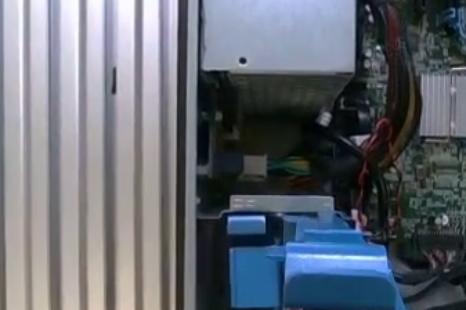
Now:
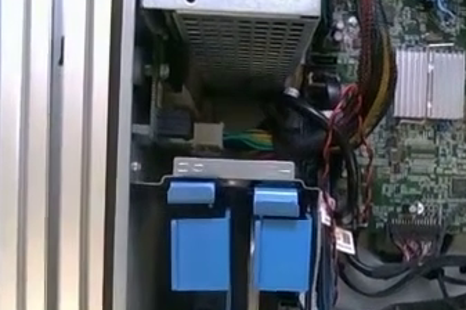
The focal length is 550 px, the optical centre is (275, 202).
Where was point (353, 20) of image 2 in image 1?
[380, 47]
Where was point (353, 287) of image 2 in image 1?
hidden
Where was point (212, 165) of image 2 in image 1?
[262, 200]
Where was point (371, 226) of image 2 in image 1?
[399, 237]
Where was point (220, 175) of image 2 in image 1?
[269, 208]
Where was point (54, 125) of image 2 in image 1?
[110, 149]
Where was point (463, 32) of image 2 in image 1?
out of view
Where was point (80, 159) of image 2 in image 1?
[134, 180]
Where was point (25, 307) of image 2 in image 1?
out of view
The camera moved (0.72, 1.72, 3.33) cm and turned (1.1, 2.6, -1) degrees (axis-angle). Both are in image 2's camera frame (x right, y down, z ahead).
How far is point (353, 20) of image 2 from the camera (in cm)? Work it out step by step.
Same point in image 1: (380, 47)
Lens distortion: small
Corrected for the turn = (380, 47) rotated by (-1.1, -2.6, 1) degrees = (356, 61)
Shift in y = 61 - 20 = 41 px
Pixels from centre = 61 - 202 = -141 px
Depth = (focal length * move down - pixels from centre * move ahead) / shift = (550 * 1.72 - (-141) * 3.33) / 41 = (946 - (-469.53)) / 41 = 1415.53 / 41 = 34.5 cm
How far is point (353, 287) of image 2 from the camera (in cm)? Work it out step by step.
Same point in image 1: hidden, so can't triangulate
Depth ≈ 35.1 cm
